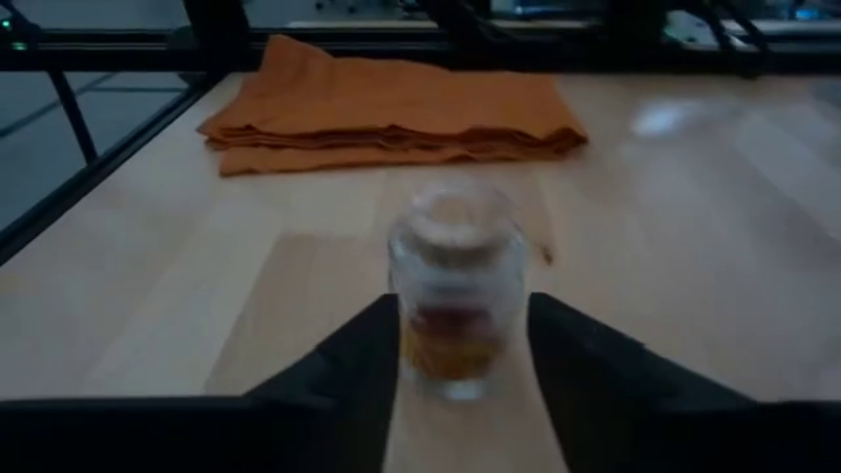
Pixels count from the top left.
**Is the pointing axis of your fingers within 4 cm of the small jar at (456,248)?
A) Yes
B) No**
A

